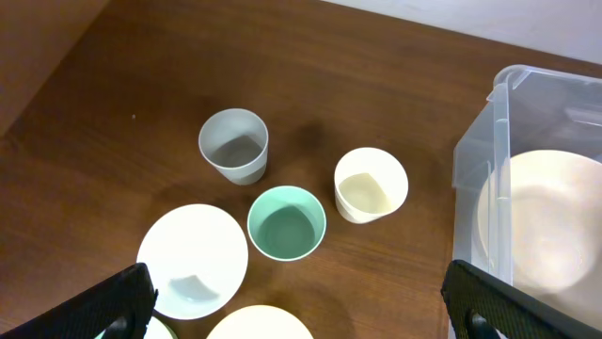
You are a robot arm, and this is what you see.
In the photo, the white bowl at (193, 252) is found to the left of the gripper.
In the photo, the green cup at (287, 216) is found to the left of the gripper.
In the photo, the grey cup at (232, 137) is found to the left of the gripper.
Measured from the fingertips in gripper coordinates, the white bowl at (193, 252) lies 13.4cm left, 18.4cm down and 22.2cm forward.
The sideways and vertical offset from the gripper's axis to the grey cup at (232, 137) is 9.0cm left and 6.3cm down.
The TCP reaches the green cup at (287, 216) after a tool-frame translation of 1.8cm left, 14.7cm down and 24.8cm forward.
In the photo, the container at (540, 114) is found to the right of the gripper.
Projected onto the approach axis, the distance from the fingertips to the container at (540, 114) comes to 28.0cm.
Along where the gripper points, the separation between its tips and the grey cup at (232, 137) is 30.3cm.
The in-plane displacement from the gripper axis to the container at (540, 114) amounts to 28.2cm right and 2.6cm down.
